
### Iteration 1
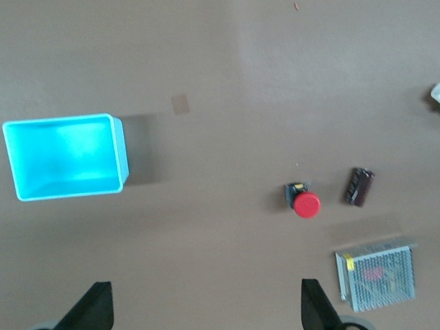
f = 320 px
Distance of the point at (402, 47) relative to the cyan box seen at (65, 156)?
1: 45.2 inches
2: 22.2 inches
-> 2

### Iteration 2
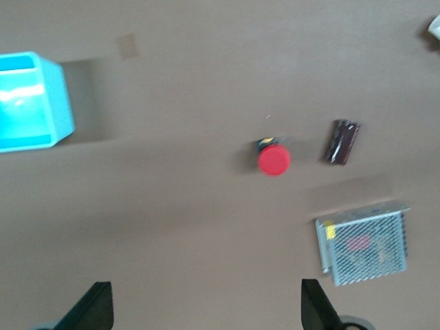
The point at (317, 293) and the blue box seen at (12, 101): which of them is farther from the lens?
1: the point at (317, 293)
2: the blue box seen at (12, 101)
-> 2

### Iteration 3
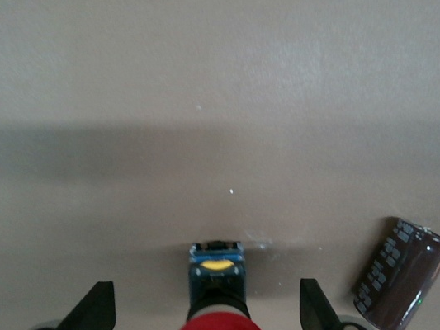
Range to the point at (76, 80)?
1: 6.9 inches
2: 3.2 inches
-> 1
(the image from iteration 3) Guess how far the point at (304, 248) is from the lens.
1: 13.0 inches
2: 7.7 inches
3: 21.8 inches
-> 2
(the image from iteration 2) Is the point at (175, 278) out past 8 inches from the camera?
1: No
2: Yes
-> 2
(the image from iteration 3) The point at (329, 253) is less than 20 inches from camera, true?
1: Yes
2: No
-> 1
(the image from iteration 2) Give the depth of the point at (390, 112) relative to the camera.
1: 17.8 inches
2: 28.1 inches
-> 1
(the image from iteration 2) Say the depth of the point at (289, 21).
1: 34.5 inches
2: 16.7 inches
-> 2
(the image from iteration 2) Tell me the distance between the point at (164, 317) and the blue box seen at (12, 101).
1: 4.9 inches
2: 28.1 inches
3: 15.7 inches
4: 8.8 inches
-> 3
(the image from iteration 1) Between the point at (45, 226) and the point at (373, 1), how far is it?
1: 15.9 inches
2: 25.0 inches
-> 2
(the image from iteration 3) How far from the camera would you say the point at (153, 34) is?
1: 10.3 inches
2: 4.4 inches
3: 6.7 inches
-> 3
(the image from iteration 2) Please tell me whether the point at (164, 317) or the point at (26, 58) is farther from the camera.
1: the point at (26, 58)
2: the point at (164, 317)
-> 2
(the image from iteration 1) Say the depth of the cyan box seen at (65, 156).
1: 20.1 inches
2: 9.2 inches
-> 1
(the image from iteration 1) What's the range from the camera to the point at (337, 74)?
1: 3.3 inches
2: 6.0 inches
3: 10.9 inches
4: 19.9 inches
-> 4
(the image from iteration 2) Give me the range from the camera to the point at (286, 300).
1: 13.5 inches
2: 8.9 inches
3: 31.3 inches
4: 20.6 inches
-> 4
